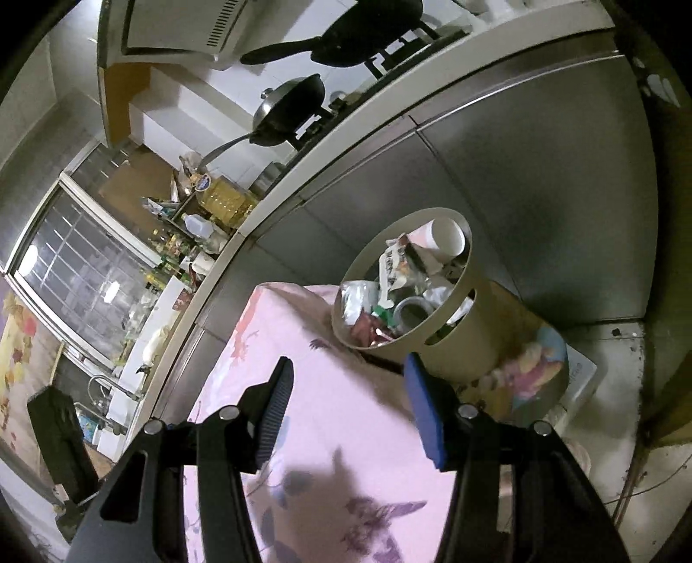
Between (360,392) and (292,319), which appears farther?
(292,319)

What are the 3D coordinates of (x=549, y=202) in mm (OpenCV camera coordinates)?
(324, -149, 315)

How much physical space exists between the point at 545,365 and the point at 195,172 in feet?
4.713

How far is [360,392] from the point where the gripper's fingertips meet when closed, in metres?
0.085

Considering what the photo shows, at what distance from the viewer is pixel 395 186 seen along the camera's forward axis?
462 millimetres

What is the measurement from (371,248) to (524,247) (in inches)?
11.85

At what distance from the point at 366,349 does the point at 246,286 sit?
75.8 centimetres

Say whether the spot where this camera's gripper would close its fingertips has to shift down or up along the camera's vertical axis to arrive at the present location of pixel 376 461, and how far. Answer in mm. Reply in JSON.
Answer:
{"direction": "down", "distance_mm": 82}

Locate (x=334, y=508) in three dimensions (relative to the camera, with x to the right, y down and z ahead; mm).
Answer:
(-11, 168, 159)

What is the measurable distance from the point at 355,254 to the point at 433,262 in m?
0.468

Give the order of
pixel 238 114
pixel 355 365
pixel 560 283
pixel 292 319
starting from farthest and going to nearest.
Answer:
1. pixel 238 114
2. pixel 560 283
3. pixel 292 319
4. pixel 355 365

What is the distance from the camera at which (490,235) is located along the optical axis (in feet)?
1.455

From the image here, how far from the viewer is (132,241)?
42.76 inches

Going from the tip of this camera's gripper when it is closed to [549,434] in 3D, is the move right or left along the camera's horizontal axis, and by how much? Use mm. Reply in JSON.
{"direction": "right", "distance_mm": 66}

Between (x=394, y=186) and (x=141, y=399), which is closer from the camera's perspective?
(x=394, y=186)

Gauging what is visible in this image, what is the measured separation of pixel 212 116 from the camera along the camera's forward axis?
947 millimetres

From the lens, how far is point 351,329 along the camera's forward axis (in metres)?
0.340

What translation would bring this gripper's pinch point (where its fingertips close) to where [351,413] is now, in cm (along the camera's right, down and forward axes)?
(0.2, 5.8, 7.0)

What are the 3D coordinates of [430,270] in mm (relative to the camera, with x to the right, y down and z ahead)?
(86, -26, 266)

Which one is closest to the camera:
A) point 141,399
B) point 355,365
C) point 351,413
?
point 351,413

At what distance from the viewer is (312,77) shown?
57.0 centimetres

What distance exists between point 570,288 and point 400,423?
529 mm

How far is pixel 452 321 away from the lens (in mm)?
252

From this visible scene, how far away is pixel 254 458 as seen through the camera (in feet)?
0.217

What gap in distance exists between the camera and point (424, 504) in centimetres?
12.1

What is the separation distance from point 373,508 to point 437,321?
17.2 cm

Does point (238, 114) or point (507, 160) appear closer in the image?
point (507, 160)
